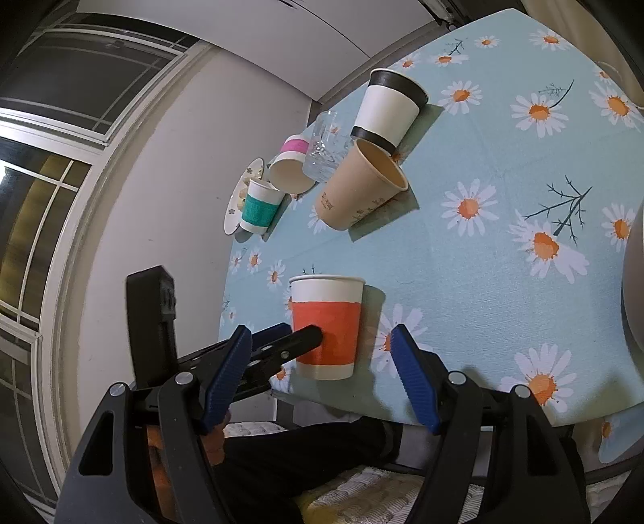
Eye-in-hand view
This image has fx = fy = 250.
### Cropping slivers off the image's lower edge, which object is lost sooner, the teal-sleeved cup @ (262, 199) or the orange cup @ (325, 301)?
The orange cup.

### Adding atmospheric haze in post, where far objects fade toward gray, which of the teal-sleeved cup @ (262, 199) or the brown cup @ (367, 177) would fade more toward gray?
The teal-sleeved cup.

### If you set aside whichever of the teal-sleeved cup @ (262, 199) and the orange cup @ (325, 301) is farther from the camera, is the teal-sleeved cup @ (262, 199) what remains?
No.

### Splitting the image with a vertical line between the teal-sleeved cup @ (262, 199) and the brown cup @ (367, 177), is the brown cup @ (367, 177) in the right or left part?
Right.

